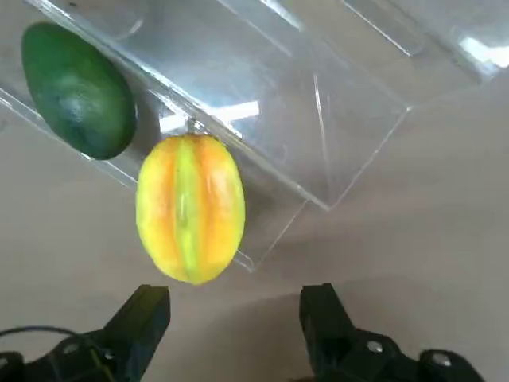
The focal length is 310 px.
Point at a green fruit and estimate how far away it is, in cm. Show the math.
Location: (82, 95)
Edges: (44, 120), (107, 58)
Size in pixels = √((107 − 44)² + (120 − 58)²) = 88 px
Real size ≈ 5.6 cm
Distance from the camera = focal length × real size / size in pixels = 310 × 5.6 / 88 = 19.7 cm
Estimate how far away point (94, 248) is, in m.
0.29
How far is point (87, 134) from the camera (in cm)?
19.0
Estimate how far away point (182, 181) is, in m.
0.19
